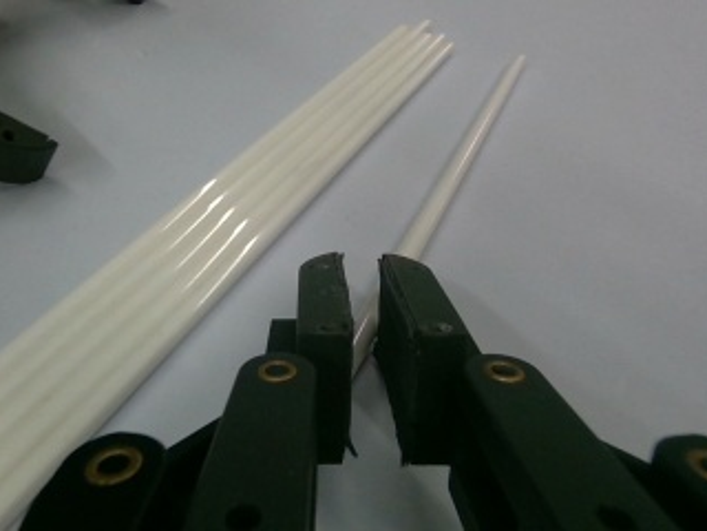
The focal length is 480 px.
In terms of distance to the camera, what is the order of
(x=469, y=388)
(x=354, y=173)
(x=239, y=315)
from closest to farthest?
(x=469, y=388)
(x=239, y=315)
(x=354, y=173)

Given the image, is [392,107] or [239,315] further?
[392,107]

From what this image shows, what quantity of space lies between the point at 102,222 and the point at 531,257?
11.7cm

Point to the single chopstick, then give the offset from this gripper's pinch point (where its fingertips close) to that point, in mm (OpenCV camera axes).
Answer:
(456, 155), offset (28, -40, 28)

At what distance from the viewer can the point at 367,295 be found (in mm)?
100

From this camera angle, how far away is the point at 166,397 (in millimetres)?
108

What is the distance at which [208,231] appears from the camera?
12.6 cm

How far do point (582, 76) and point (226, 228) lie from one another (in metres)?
0.120

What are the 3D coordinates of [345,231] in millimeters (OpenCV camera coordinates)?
(-2, -9, 129)

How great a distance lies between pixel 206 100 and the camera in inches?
6.17

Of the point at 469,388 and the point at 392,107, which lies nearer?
the point at 469,388

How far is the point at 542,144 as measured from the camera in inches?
5.58

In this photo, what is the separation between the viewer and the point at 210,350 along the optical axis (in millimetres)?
113

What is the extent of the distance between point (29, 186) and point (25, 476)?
87 millimetres

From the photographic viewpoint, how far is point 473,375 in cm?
7.1

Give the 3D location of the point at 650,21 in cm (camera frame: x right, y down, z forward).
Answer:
(9.9, -8.2, 16.7)

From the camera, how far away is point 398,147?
0.469 feet

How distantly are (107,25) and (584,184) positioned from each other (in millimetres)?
181
